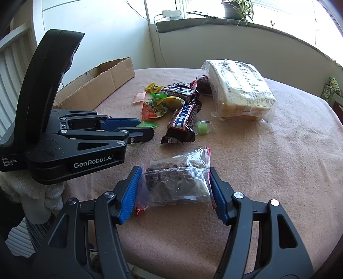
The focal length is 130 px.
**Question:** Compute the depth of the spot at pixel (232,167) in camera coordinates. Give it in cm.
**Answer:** 12cm

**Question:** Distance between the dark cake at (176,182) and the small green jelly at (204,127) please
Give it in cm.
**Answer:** 9cm

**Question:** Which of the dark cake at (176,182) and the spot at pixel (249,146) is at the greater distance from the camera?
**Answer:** the spot at pixel (249,146)

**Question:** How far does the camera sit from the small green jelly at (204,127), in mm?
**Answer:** 157mm

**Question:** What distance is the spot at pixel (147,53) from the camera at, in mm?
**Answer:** 688mm

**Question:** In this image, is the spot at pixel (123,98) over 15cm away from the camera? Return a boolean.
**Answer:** true

